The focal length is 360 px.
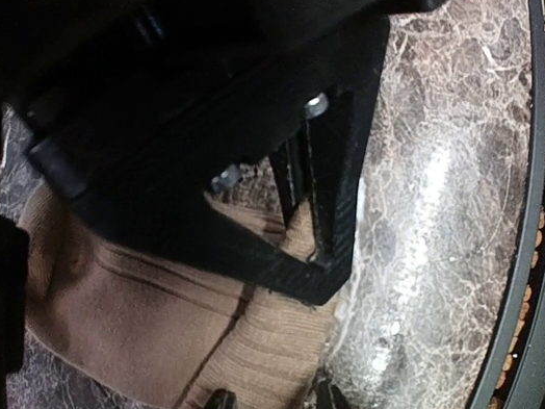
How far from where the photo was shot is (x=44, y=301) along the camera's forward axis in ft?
0.37

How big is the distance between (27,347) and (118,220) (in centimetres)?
13.5

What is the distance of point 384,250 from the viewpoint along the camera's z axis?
12.6cm

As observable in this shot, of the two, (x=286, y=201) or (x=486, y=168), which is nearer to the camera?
(x=286, y=201)

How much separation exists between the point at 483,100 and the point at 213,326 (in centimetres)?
14.5

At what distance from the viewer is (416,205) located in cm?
12.9

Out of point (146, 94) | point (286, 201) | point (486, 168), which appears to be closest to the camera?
point (146, 94)

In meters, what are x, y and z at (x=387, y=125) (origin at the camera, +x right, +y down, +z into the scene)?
(0.046, -0.032, 0.136)

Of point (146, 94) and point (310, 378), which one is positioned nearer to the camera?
point (146, 94)

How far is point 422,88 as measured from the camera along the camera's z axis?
0.453 feet

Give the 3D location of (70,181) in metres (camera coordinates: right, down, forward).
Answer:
(-0.025, -0.003, 0.039)

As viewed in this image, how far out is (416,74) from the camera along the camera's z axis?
140 millimetres

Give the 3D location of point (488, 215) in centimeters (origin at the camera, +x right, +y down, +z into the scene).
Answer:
(8.7, 0.4, 12.6)

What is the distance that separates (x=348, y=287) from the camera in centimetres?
12.4

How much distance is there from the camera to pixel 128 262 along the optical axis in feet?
0.38

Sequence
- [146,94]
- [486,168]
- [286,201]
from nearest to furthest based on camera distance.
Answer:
[146,94], [286,201], [486,168]

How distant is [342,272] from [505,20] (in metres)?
0.16

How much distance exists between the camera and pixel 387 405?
11.4 centimetres

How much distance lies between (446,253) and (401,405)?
0.198 feet

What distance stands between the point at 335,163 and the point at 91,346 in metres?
0.11

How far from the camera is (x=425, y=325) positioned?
0.392ft

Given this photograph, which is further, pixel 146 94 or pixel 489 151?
pixel 489 151

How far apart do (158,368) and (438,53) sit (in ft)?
0.57
